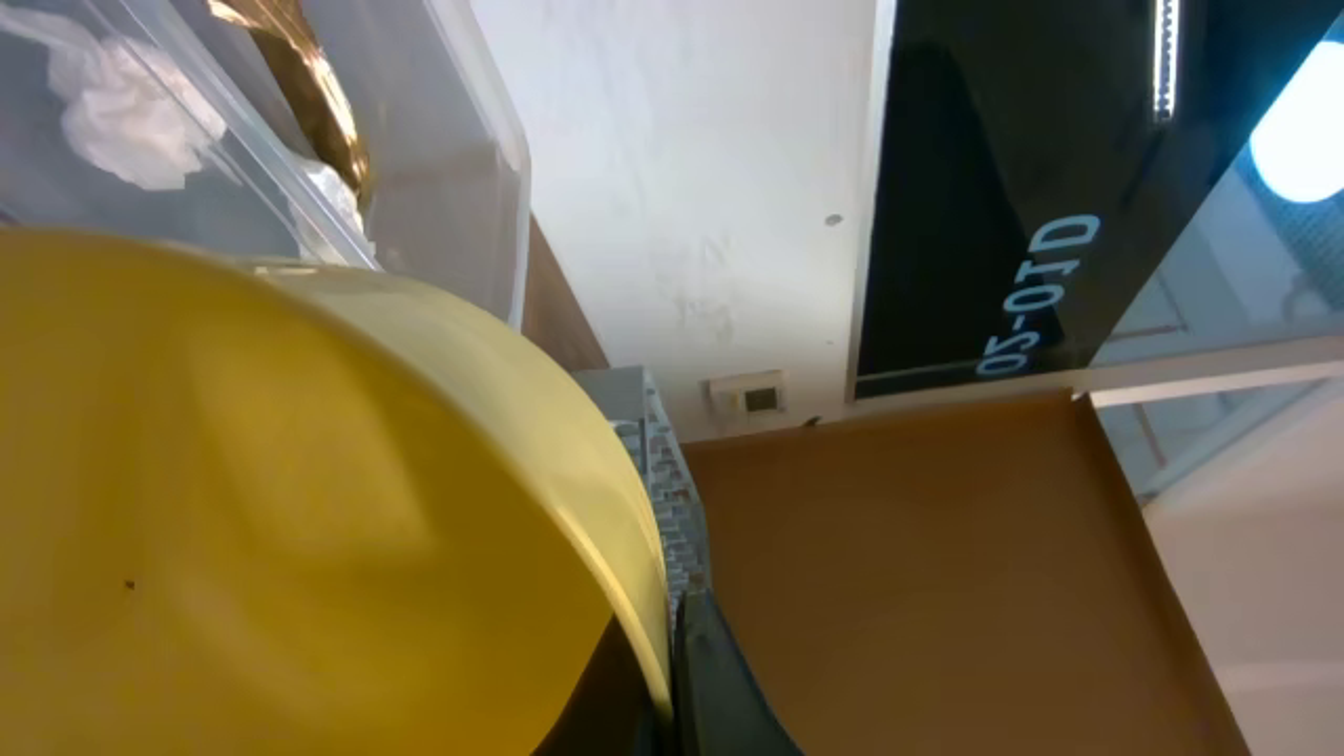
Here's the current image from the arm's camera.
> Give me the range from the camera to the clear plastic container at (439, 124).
36.9 centimetres.
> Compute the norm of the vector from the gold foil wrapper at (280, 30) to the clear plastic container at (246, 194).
7.0 centimetres.
